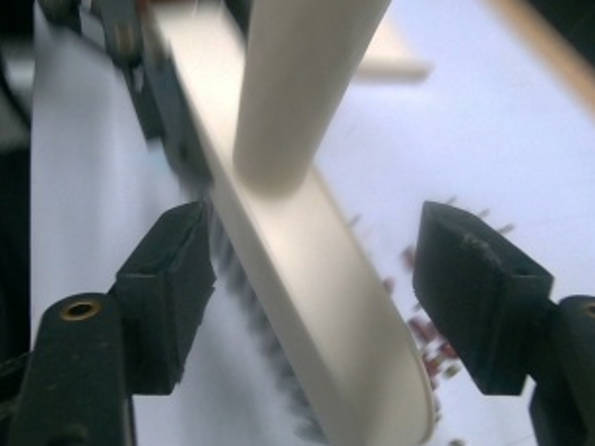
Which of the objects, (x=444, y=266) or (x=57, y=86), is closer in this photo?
(x=444, y=266)

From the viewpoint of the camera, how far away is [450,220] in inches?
3.62

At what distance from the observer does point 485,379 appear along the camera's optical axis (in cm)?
7.9

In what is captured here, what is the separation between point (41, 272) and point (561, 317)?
0.712 feet

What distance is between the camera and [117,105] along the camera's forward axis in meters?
0.272

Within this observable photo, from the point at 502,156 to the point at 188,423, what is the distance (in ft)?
0.965

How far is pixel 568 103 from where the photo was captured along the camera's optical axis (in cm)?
39.8

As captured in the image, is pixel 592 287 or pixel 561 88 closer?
pixel 592 287

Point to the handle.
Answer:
(307, 76)

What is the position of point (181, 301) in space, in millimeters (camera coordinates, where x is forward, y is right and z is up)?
(75, -21, -14)

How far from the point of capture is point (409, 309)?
24.2 centimetres

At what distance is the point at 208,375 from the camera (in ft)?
0.649

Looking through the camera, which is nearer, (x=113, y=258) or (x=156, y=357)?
(x=156, y=357)

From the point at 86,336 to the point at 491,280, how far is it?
0.224 ft

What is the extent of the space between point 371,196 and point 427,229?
0.613ft

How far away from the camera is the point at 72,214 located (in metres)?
0.224

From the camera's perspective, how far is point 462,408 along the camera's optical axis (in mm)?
219

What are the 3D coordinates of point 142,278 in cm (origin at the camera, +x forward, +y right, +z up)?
(6.9, -2.6, -0.9)
